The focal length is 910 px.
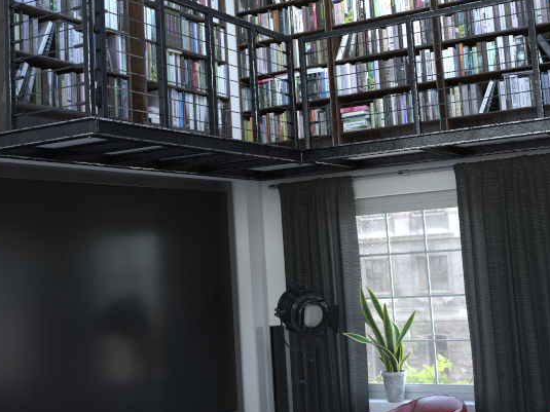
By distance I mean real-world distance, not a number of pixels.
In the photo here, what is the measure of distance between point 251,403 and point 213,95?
9.76ft

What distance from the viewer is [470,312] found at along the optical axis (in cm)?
680

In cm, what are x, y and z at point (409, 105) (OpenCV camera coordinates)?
(102, -77, 687)

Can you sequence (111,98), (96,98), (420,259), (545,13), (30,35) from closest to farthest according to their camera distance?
1. (96,98)
2. (30,35)
3. (111,98)
4. (545,13)
5. (420,259)

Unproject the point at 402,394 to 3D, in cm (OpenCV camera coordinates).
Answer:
(98, 144, 714)

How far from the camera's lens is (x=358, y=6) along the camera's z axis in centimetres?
712

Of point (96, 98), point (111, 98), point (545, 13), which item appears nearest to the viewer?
point (96, 98)

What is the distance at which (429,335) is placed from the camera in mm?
7202

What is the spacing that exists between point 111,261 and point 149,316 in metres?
0.56

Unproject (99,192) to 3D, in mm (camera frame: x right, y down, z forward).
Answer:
(-1200, -94, 6244)

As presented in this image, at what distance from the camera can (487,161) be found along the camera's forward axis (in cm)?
673

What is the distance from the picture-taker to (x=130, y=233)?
6.49m

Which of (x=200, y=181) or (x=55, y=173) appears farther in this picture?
(x=200, y=181)

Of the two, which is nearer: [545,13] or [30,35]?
[30,35]

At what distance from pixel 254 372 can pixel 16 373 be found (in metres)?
2.48

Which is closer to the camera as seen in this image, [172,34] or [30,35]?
[30,35]

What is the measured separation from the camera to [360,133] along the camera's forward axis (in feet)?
23.5

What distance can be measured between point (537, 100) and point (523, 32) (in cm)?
105

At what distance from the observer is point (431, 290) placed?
7.20 m

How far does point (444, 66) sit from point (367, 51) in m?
0.66

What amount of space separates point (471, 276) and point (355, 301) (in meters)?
0.97

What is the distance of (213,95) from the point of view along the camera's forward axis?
5.66 m

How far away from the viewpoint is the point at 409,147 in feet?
20.2
